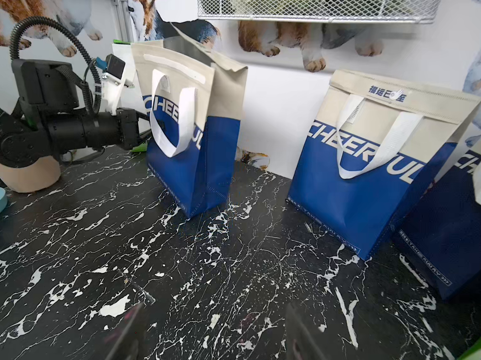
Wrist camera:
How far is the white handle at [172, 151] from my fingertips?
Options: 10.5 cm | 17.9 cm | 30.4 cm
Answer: 30.4 cm
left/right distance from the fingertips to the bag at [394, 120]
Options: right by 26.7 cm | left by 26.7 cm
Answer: right by 26.7 cm
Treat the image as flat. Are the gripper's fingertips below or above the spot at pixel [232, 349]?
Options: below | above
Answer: above
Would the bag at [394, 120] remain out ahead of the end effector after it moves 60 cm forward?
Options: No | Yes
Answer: No
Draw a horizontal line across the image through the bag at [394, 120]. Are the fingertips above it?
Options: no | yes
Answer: no
